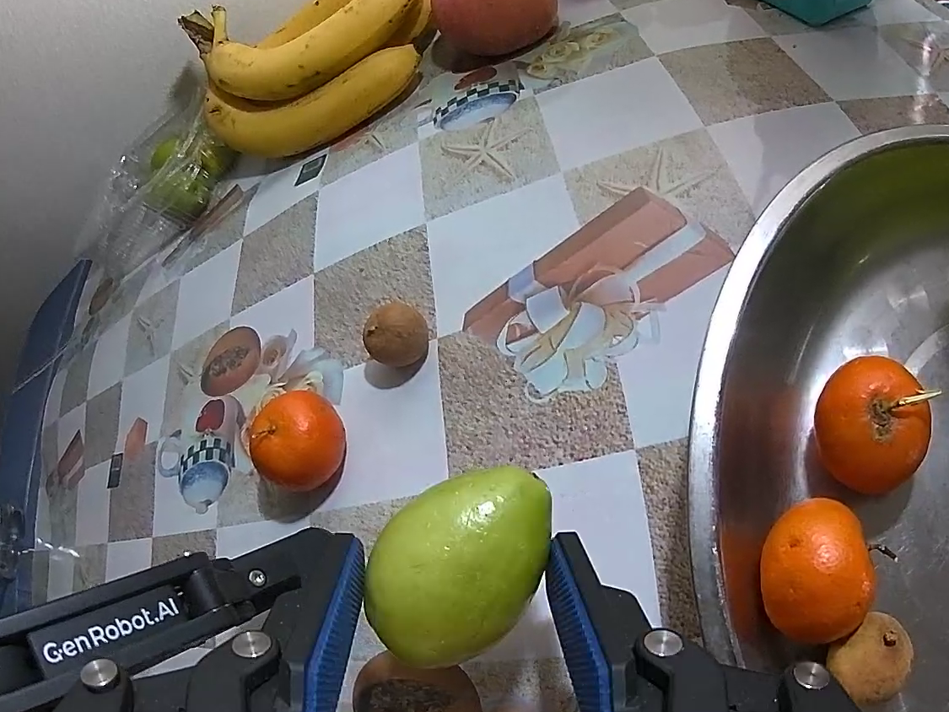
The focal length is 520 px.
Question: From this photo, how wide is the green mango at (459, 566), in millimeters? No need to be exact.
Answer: about 50 mm

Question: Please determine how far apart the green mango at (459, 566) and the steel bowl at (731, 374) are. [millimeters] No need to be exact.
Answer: about 83 mm

